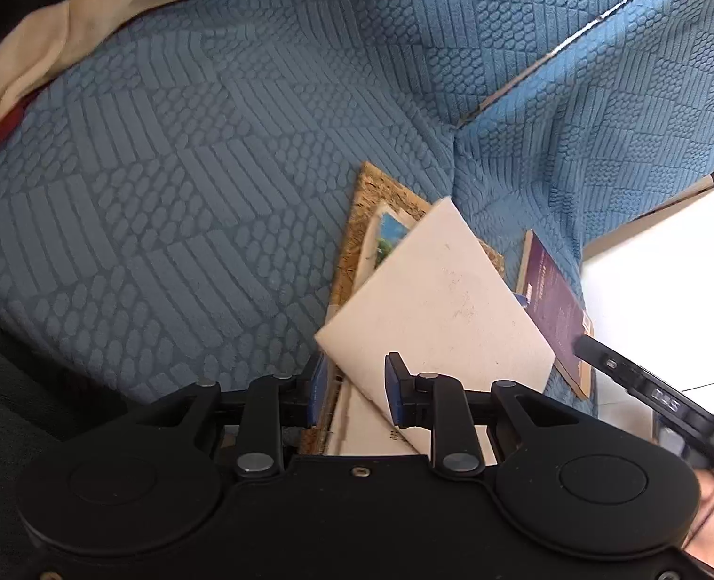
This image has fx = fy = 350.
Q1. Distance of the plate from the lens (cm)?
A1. I can't tell, because I don't see any plate.

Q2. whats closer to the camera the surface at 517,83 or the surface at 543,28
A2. The surface at 543,28, it seems.

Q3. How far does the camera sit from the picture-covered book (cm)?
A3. Approximately 23.4 cm.

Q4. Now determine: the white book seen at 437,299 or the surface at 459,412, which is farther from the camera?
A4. The farther one is the white book seen at 437,299.

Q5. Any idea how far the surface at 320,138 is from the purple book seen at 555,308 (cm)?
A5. Roughly 36.1 cm in a straight line.

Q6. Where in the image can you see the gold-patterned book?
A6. 362,214

